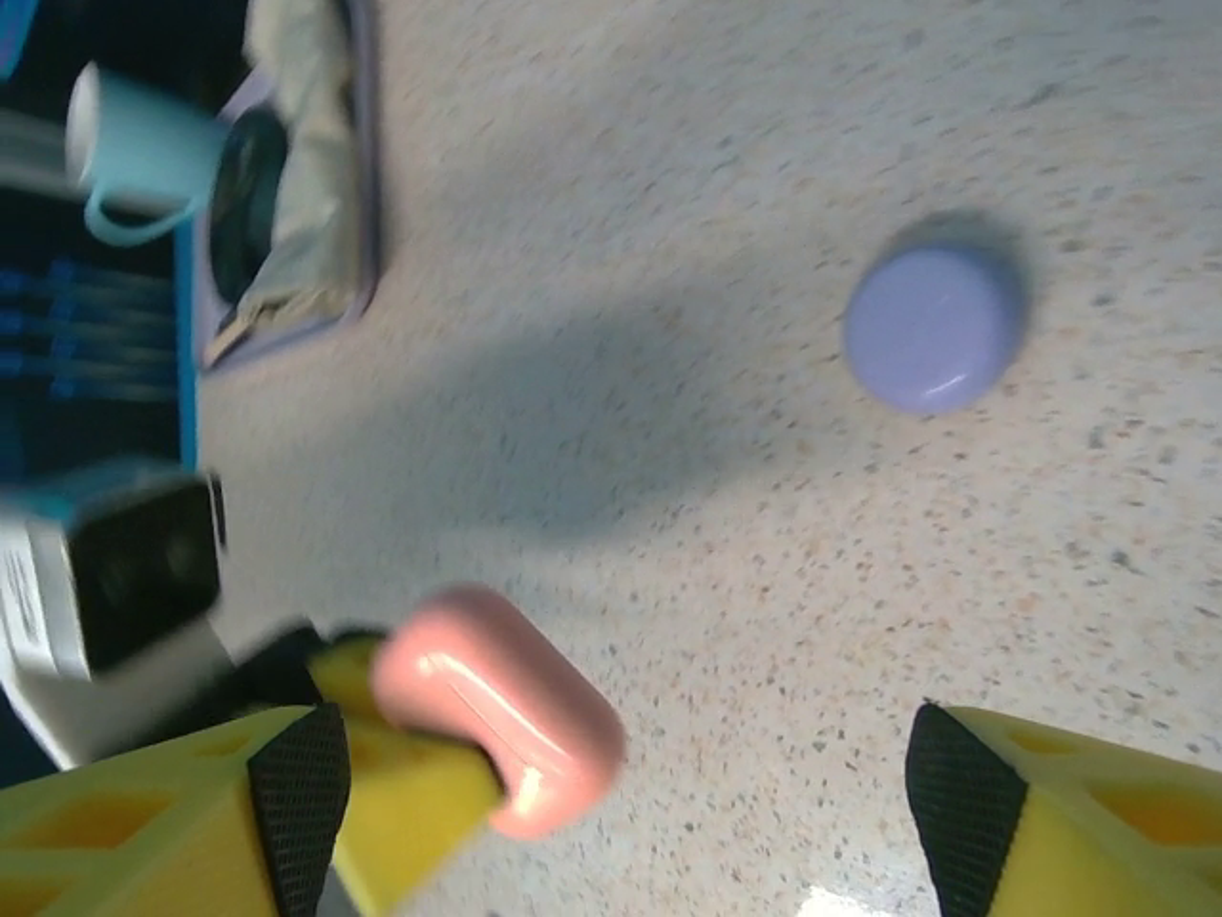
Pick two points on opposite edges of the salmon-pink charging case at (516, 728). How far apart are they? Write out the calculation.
Real size ≈ 5.6 cm
Opposite edges: (409, 621), (592, 804)
Apparent size = √((592 − 409)² + (804 − 621)²) = 259 px
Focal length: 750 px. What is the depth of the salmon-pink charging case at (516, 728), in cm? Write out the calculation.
Distance = focal length × real size ÷ apparent size = 750 × 5.6 ÷ 259 = 16.2 cm
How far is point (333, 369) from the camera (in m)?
0.501
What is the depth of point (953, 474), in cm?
22.1
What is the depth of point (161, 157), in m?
0.573
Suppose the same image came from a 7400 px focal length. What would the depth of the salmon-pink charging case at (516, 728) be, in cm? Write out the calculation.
Distance = focal length × real size ÷ apparent size = 7400 × 5.6 ÷ 259 = 160.0 cm
